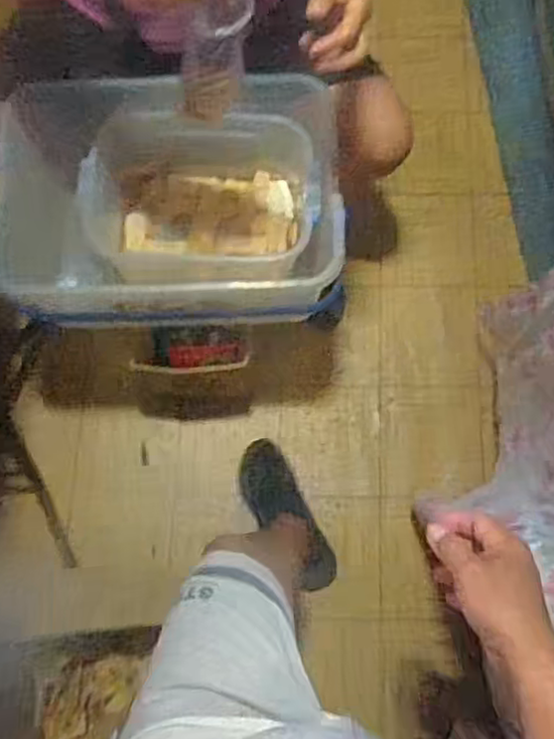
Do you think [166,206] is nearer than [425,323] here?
Yes

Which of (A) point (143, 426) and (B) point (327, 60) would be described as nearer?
(B) point (327, 60)

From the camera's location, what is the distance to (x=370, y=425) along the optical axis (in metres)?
1.37

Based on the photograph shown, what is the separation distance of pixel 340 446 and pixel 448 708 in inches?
19.22

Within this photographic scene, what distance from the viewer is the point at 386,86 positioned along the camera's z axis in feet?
3.19

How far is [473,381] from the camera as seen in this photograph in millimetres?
1396

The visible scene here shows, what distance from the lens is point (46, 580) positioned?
4.166ft

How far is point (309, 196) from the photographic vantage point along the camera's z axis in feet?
3.19

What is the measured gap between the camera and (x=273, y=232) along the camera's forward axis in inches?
42.28

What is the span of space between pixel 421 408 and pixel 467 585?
855 millimetres

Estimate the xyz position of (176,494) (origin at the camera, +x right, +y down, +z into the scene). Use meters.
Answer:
(-0.200, 0.245, 1.343)

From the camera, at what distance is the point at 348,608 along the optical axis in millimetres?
1323

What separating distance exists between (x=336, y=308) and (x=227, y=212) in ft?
1.27

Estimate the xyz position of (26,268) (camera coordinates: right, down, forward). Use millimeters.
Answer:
(-392, -158, 1030)

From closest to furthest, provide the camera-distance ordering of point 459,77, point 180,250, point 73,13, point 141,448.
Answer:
1. point 73,13
2. point 180,250
3. point 141,448
4. point 459,77

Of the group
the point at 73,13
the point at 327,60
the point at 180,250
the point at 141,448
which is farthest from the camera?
the point at 141,448

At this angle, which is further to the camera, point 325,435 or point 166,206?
point 325,435

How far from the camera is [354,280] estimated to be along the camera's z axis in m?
1.41

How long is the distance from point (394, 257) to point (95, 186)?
66.6 cm

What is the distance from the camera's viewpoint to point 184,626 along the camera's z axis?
69.7cm

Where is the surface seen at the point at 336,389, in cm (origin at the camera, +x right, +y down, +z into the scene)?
(12.0, 4.0, 137.7)

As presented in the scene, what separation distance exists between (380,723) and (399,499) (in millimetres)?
392

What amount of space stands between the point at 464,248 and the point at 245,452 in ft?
2.08
